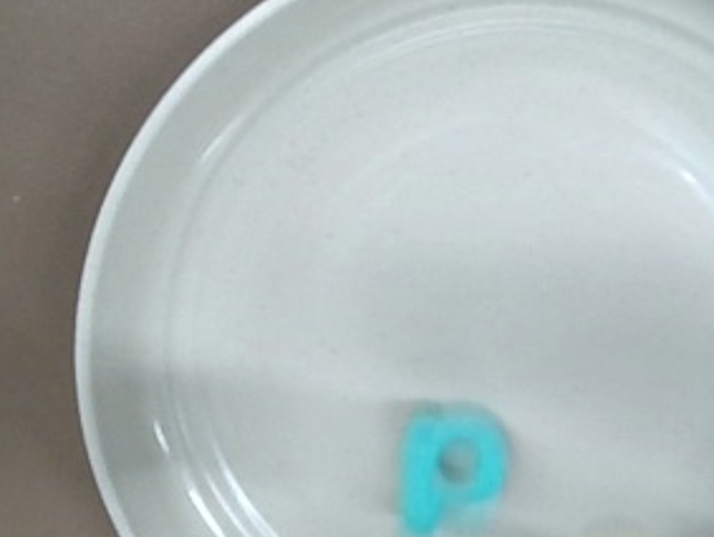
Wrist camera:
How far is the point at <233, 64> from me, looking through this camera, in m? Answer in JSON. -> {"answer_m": 0.20}
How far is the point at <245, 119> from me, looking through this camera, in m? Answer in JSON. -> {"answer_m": 0.22}
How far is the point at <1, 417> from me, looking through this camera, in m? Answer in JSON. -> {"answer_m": 0.25}
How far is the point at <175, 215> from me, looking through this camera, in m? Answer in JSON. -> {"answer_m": 0.22}
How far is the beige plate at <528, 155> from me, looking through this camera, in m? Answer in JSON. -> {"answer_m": 0.22}
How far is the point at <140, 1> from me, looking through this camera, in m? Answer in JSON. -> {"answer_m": 0.23}
